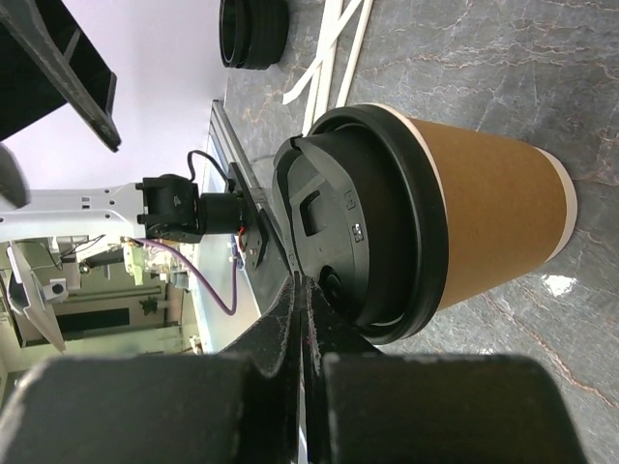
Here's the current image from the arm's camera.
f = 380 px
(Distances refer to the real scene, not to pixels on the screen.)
- Euclidean the spot at pixel [538, 356]–the spot at pixel [381, 123]: 141 mm.
- the spot at pixel [538, 356] z-depth: 178 mm.
- farther-by the spot at pixel [21, 275] vs the spot at pixel [226, 440]: 703 mm.
- front-most of the spot at pixel [176, 199], the spot at pixel [381, 123]: The spot at pixel [381, 123].
